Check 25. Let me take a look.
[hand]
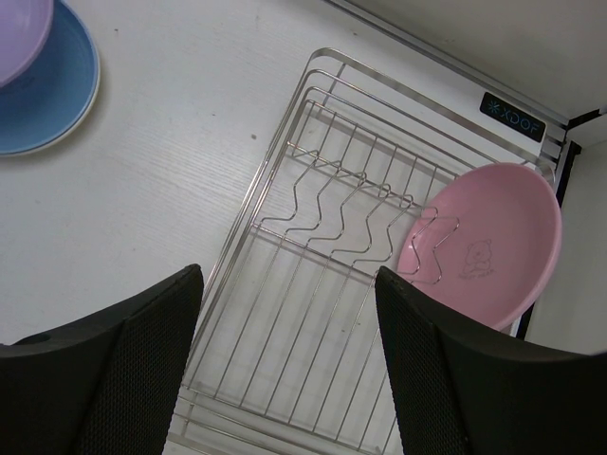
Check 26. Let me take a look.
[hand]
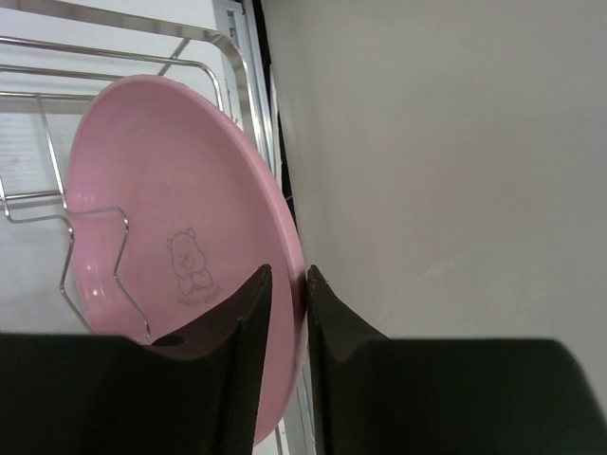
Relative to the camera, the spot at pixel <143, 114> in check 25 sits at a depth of 43.9 cm.
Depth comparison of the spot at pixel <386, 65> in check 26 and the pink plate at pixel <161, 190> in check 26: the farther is the spot at pixel <386, 65> in check 26.
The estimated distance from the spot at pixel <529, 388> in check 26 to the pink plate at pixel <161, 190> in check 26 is 20.5 cm.
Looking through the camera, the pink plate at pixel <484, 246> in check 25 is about 38.6 cm away.
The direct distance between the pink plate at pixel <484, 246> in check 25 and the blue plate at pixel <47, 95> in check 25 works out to 50.2 cm.
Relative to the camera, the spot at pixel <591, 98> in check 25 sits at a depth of 51.8 cm.
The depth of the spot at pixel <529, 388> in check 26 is 3.1 cm.
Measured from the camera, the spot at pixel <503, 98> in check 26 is 27.0 cm away.
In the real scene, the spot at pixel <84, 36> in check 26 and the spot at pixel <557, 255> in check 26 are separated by 37.5 cm, point to point.
